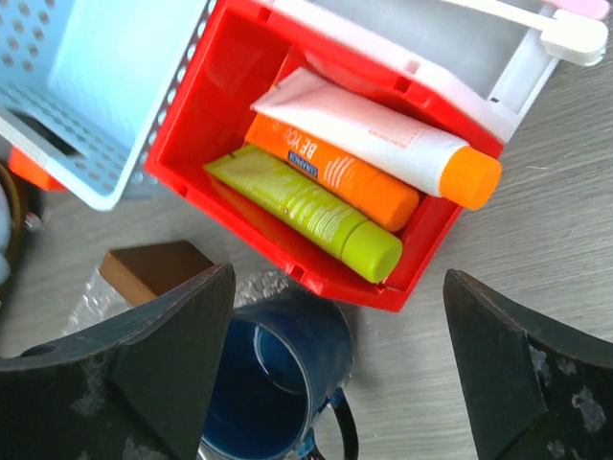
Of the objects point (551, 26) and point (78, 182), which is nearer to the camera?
point (551, 26)

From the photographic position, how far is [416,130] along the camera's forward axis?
20.9cm

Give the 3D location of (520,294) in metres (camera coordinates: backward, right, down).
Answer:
(-0.253, 0.137, 0.042)

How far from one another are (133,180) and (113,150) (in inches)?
3.68

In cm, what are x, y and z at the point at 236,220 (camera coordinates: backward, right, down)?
(-24.3, -4.0, -0.5)

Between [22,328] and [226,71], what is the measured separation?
1.182 ft

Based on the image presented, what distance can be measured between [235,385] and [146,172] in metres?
0.155

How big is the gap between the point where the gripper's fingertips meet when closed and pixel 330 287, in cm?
7.8

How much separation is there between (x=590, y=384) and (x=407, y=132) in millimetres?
170

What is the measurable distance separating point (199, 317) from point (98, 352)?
44 mm

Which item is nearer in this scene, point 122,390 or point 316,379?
point 122,390

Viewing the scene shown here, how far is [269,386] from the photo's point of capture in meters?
0.305

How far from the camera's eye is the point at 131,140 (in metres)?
0.371

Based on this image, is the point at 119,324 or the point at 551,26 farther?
the point at 551,26

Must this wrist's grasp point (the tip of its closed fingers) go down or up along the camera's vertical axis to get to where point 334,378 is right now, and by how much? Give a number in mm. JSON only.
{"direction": "down", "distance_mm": 75}

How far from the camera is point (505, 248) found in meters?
0.256

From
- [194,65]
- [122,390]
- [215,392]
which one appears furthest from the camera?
[215,392]

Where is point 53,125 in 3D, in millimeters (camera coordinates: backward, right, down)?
(-344, -199, -83)

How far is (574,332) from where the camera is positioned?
84mm

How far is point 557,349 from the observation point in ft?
0.237

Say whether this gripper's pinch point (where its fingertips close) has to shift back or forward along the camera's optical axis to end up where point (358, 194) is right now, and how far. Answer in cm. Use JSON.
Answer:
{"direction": "forward", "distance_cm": 8.7}

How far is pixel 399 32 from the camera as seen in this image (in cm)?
27.2

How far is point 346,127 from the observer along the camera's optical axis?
0.776 ft

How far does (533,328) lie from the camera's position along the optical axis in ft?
0.279

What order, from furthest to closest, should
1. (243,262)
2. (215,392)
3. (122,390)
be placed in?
(243,262) > (215,392) > (122,390)

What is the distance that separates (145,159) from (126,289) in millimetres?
85

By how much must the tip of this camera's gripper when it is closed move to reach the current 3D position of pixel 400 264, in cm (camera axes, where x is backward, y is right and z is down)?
(-9.4, 4.6, 0.3)
